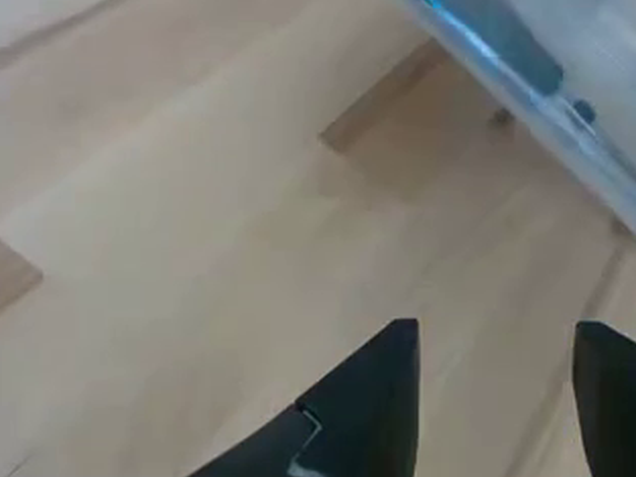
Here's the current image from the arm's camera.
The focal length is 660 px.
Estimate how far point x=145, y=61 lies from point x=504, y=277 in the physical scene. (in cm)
~14.9 centimeters
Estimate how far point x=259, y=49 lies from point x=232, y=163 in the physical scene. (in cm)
~5.5 centimeters
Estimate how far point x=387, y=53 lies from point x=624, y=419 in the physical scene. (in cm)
~21.8 centimeters
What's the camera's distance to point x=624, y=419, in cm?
~7.7 centimeters
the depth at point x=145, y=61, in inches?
~9.7 inches
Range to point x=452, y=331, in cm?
~21.4 centimeters
